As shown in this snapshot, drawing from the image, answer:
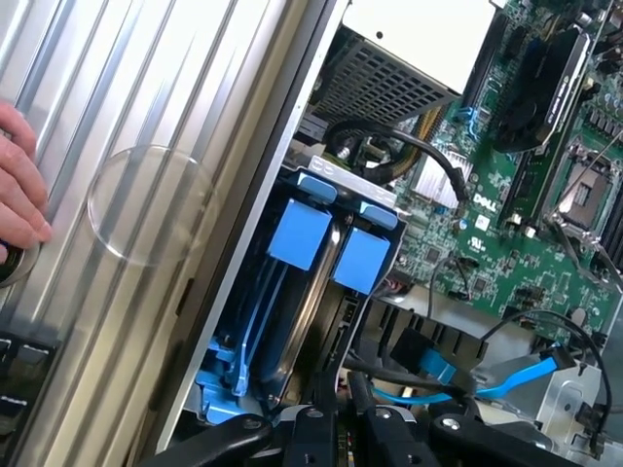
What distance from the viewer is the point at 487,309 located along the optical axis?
36.6 centimetres

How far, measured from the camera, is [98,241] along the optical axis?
29.5cm

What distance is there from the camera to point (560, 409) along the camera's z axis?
0.289m

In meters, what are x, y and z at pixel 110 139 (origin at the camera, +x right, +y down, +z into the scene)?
(-0.153, -0.076, 0.291)

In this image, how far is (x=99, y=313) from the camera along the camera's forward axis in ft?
0.978

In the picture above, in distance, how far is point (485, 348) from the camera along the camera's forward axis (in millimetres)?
275

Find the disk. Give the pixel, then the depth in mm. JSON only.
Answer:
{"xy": [300, 236], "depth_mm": 167}

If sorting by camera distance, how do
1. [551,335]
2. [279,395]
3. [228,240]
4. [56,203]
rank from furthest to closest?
[551,335] > [56,203] > [279,395] > [228,240]

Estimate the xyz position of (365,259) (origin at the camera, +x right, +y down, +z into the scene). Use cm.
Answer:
(2.5, 1.0, 17.7)

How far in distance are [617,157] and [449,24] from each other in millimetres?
336

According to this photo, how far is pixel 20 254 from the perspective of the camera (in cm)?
26.2

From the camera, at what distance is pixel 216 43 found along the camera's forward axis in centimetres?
30.6

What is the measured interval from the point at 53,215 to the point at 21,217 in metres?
0.039

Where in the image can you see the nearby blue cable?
(517, 377)

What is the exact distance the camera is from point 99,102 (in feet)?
0.943

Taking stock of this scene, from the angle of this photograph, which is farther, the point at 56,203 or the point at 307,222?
the point at 56,203

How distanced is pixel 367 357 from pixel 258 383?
3.28 inches

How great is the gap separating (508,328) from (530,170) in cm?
16.0
